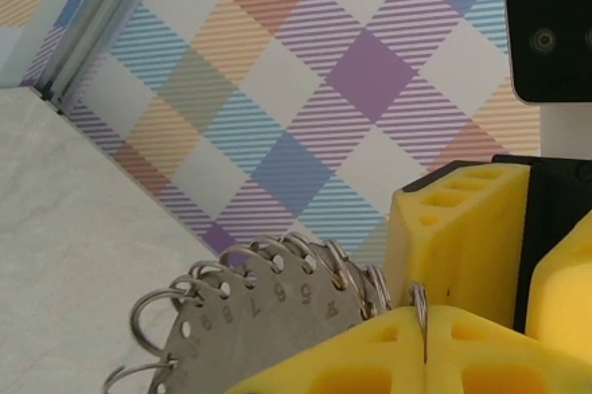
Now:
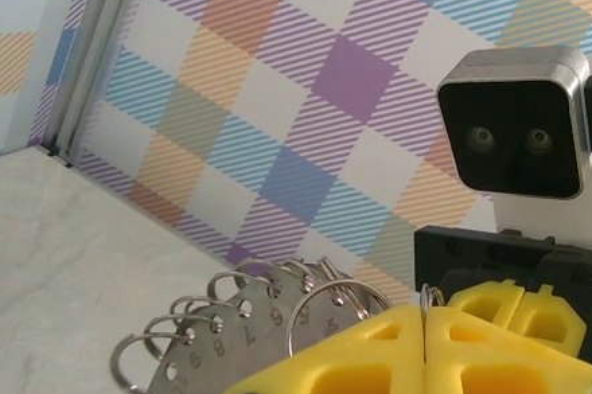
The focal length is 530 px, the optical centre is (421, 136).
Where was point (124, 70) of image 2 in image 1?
[137, 26]
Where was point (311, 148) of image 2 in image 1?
[314, 138]
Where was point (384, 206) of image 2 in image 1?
[377, 210]
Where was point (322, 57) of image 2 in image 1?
[342, 48]
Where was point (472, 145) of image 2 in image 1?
moved
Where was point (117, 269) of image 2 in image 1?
[92, 226]
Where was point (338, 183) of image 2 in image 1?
[334, 179]
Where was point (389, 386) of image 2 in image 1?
on the gripper
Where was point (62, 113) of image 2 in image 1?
[63, 59]
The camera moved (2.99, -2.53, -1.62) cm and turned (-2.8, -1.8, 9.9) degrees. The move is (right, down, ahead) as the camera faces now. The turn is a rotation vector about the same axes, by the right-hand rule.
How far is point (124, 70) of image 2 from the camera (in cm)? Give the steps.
Match in image 1: (137, 26)
Lens distortion: small
With the camera's turn undone = (137, 26) rotated by (2.8, 1.8, -9.9) degrees = (139, 50)
Parallax in y = 50 - 70 = -20 px
Pixels from centre = 50 - 136 = -86 px
Depth = (focal length * move down - pixels from centre * move ahead) / parallax = (530 * (-2.53) - (-86) * (-1.62)) / (-20) = (-1340.9 - 139.32) / (-20) = -1480.22 / (-20) = 74.0 cm
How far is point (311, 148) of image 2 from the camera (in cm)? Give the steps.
Match in image 1: (314, 138)
Lens distortion: small
With the camera's turn undone = (314, 138) rotated by (2.8, 1.8, -9.9) degrees = (331, 129)
Parallax in x = 331 - 311 = 20 px
Pixels from centre = 331 - 421 = -90 px
Depth = (focal length * move right - pixels from centre * move ahead) / parallax = (530 * 2.99 - (-90) * (-1.62)) / 20 = (1584.7 - 145.8) / 20 = 1438.9 / 20 = 71.9 cm
